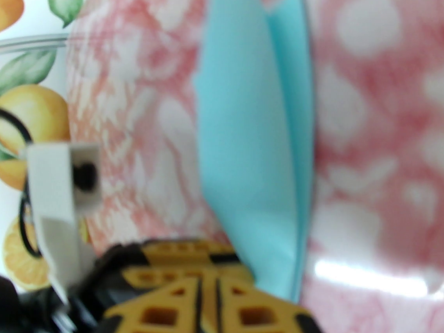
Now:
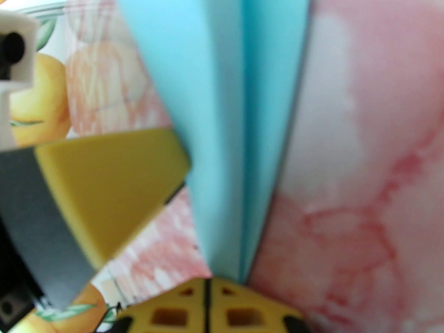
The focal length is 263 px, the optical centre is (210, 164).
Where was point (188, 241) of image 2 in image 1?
hidden
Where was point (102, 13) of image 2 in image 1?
[144, 91]
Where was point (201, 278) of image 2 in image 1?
on the gripper
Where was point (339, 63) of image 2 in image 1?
[373, 237]
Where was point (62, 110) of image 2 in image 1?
hidden
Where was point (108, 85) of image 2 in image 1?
[155, 164]
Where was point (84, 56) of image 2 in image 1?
[108, 115]
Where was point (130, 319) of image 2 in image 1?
on the gripper
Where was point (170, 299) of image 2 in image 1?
on the gripper
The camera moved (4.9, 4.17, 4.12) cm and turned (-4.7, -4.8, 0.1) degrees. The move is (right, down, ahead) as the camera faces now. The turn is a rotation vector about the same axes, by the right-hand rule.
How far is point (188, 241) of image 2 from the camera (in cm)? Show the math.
Same point in image 1: hidden, so can't triangulate
Estimated depth ≈ 12.1 cm
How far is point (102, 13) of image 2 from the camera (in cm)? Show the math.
Same point in image 1: (144, 91)
Lens distortion: too large to triangulate
Estimated depth ≈ 17.1 cm
